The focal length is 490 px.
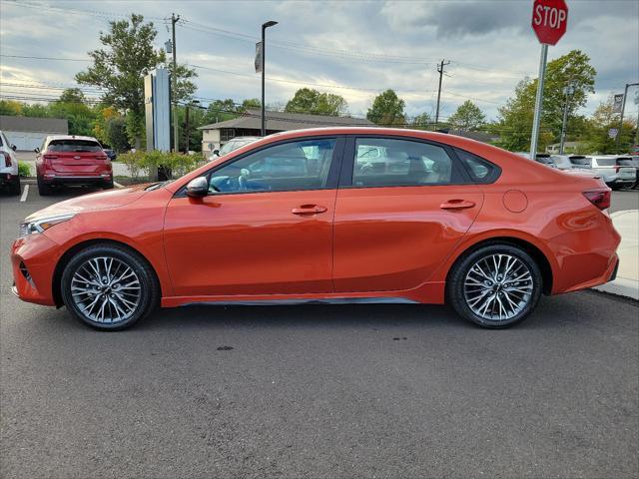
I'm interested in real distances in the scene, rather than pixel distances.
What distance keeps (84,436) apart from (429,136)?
131 inches

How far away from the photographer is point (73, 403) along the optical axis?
2900 mm

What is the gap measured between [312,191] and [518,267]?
6.06ft

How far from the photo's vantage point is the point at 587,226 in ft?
13.6

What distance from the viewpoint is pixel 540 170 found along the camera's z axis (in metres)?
4.24

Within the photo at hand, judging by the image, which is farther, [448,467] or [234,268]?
[234,268]

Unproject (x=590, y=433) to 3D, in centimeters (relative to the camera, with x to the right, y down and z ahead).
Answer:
(148, 106, 269)

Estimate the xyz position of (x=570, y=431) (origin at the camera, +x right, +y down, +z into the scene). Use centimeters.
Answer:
(137, 105, 270)

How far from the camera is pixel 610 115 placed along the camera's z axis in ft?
172

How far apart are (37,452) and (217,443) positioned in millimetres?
871

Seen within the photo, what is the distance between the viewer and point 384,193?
4023mm

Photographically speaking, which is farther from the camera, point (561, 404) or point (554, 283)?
point (554, 283)

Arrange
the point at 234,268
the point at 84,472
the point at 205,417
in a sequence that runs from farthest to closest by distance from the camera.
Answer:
the point at 234,268 > the point at 205,417 > the point at 84,472

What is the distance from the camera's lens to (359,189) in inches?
159

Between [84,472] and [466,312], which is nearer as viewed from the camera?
[84,472]

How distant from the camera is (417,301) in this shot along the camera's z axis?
4.16 metres

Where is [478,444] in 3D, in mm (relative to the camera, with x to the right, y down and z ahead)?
(822, 1059, 2549)

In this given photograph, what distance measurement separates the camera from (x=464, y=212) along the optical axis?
4027mm

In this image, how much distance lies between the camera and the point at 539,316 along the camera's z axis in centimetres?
457

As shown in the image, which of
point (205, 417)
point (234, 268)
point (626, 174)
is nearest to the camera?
point (205, 417)

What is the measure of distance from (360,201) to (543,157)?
22224 mm

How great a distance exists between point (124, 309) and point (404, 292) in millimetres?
2313

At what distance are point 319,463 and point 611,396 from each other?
1.98 metres
